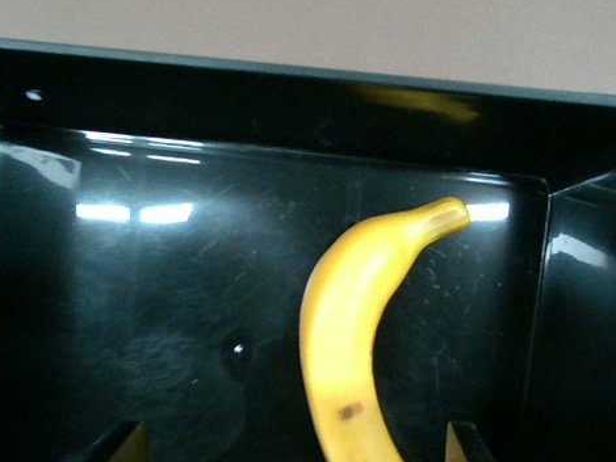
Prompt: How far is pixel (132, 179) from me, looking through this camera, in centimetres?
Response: 27.7 cm

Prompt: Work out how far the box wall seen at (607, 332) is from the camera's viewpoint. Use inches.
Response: 7.7 in

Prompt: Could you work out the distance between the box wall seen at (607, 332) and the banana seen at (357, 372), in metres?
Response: 0.104 m

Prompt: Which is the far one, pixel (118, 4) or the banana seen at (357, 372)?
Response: pixel (118, 4)

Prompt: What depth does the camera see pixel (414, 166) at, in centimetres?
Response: 26.2 cm

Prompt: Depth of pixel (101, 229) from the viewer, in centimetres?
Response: 27.8 cm

